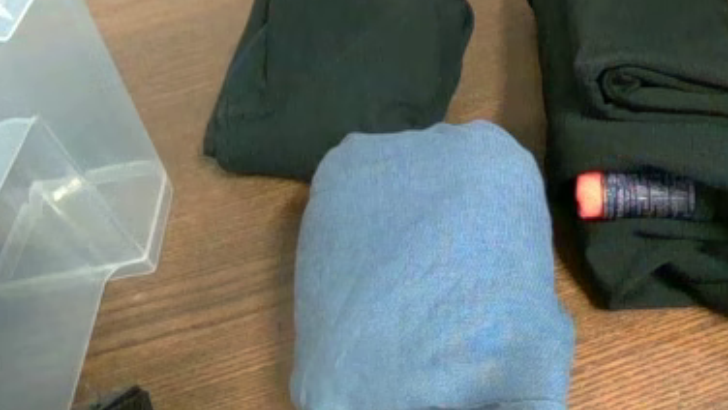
From the lens, the surface at (295, 97) is about 305 mm away.
Measured point to point, the surface at (289, 294) and the surface at (515, 322) are 126 mm apart.
The direct distance between the surface at (295, 97) and the surface at (161, 132) works out to 114 mm.
The range from the camera to the surface at (289, 294) is 283 mm.
Looking at the surface at (657, 242) and the surface at (515, 322), what sits nearer the lens is the surface at (515, 322).
